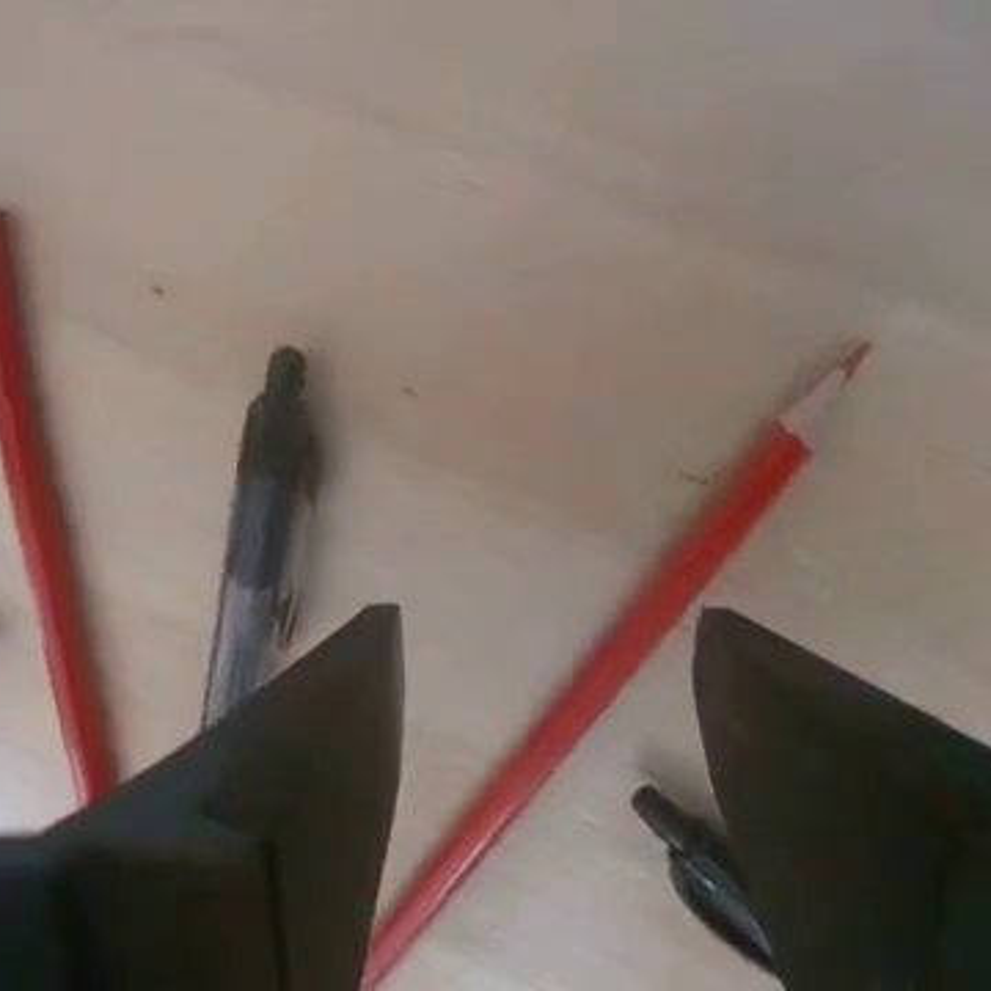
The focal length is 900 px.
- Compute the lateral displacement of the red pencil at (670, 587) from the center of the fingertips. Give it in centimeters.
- Right: 2.0 centimeters
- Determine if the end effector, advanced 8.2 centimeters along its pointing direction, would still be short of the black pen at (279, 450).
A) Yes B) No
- B) No
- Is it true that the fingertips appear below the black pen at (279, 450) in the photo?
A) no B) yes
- B) yes
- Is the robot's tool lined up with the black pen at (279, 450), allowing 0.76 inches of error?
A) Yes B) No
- B) No
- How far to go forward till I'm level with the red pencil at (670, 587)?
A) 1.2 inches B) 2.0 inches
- A) 1.2 inches
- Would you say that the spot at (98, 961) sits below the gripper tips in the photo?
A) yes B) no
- A) yes
